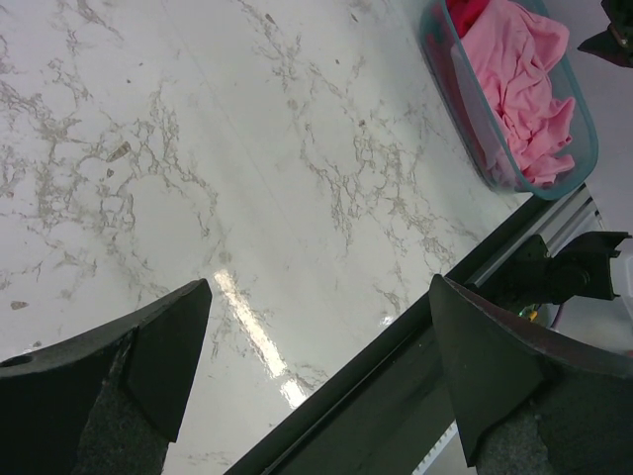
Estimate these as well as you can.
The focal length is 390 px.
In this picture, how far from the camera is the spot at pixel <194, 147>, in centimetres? 38.2
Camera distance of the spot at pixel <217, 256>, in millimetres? 376
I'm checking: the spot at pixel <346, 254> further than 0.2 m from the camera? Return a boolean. True
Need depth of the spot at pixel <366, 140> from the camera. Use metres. 0.490
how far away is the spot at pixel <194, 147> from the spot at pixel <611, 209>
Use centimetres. 75.4
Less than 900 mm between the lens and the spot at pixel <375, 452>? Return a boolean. True
